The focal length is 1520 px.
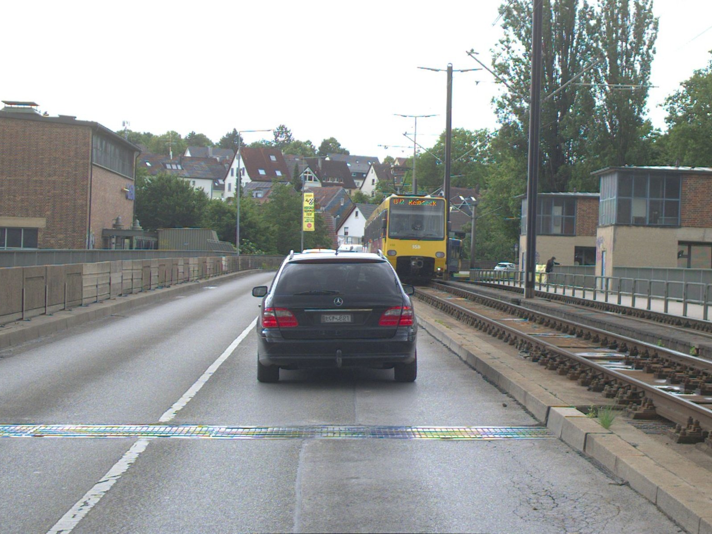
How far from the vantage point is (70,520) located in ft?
26.9

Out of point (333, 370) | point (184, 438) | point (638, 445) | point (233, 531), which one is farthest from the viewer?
point (333, 370)

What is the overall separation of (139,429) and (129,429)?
91 millimetres

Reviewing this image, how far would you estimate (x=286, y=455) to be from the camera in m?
11.0

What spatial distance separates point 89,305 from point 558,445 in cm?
2121

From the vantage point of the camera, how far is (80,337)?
2506cm

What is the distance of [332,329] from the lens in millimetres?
15673

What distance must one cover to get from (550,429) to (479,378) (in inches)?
192

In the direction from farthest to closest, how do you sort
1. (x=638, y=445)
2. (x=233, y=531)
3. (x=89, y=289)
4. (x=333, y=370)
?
(x=89, y=289), (x=333, y=370), (x=638, y=445), (x=233, y=531)

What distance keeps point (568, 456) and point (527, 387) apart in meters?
3.95

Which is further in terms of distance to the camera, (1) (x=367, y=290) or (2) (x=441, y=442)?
(1) (x=367, y=290)

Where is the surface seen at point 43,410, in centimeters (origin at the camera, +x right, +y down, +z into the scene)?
(-281, 128, 1371)

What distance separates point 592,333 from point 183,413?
1354cm

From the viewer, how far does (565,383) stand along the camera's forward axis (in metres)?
15.2

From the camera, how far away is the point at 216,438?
38.9 feet

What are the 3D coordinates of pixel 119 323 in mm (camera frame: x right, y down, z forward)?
(-4540, 1071, 29261)

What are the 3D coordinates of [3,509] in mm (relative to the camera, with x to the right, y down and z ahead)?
(-1982, 1355, 8584)

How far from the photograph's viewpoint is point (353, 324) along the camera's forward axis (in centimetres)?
1577

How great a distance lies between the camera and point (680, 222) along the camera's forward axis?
65.6 m

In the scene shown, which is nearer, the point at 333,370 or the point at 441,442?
the point at 441,442

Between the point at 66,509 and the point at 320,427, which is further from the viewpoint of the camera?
the point at 320,427

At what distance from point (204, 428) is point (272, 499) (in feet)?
11.2

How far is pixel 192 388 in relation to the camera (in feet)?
52.6
